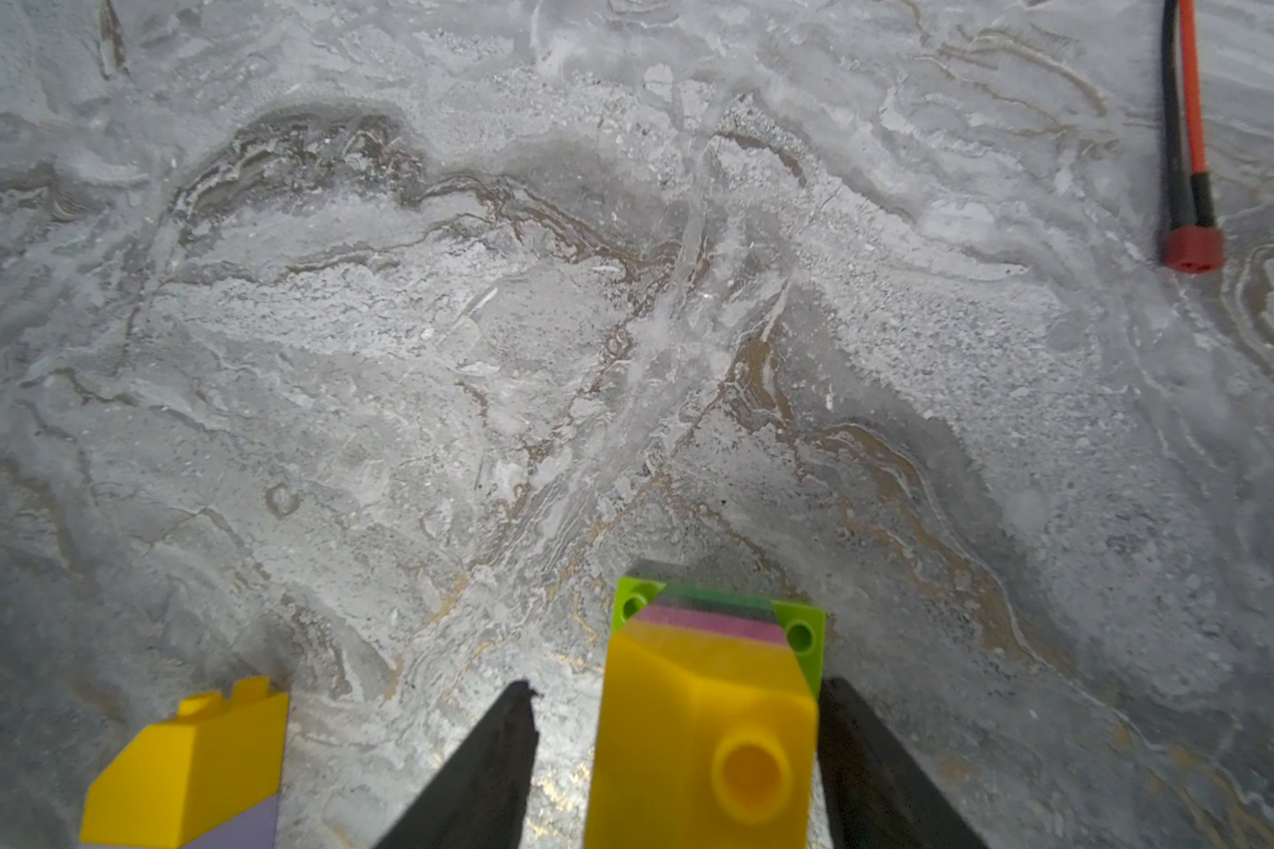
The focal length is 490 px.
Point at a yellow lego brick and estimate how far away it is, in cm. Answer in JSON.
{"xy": [197, 770], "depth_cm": 14.4}
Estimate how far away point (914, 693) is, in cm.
14.8
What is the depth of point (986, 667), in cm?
14.7
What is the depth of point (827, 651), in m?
0.15
